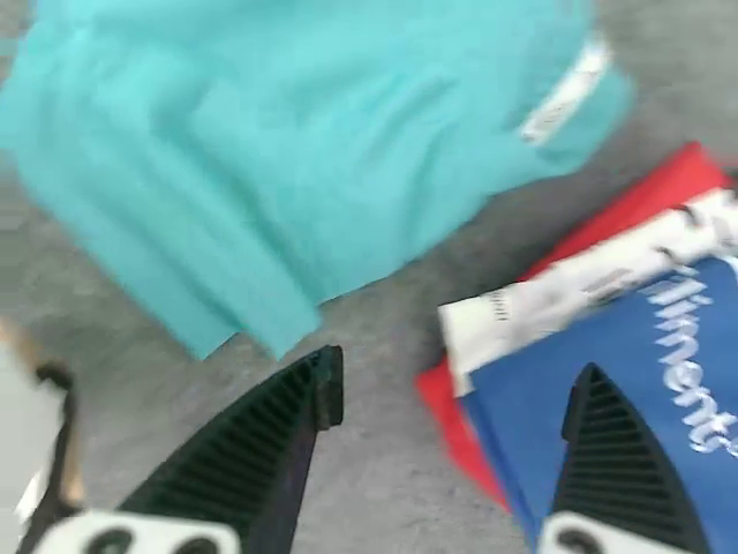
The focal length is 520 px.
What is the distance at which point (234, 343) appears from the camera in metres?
0.23

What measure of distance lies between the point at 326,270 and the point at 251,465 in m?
0.14

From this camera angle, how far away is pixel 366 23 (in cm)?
19.5

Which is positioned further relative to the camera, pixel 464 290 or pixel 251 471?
pixel 464 290

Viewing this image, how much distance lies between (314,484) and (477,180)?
17.0cm

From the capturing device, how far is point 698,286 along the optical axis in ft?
0.65

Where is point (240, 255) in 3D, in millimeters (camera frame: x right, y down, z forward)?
(-58, -9, 215)

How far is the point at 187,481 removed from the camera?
0.08 m

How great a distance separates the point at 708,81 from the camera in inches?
9.27

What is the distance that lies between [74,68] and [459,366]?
0.587 ft

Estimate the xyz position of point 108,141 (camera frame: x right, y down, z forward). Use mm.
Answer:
(-99, -49, 190)

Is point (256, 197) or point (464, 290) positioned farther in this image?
point (464, 290)

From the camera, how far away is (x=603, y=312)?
0.652ft

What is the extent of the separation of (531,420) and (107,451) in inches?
7.18

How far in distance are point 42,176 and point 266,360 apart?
11.3cm

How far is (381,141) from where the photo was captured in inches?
8.34

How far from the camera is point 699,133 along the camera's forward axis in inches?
9.61

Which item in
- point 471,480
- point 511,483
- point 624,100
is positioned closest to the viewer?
point 511,483

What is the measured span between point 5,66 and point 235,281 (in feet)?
0.35

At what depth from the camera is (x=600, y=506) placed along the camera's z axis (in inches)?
3.12

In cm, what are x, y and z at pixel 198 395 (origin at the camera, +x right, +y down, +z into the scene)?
(-8.1, 5.3, 23.3)

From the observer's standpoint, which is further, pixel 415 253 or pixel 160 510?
pixel 415 253

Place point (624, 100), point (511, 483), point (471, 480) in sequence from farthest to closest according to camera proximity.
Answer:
point (471, 480) > point (624, 100) > point (511, 483)
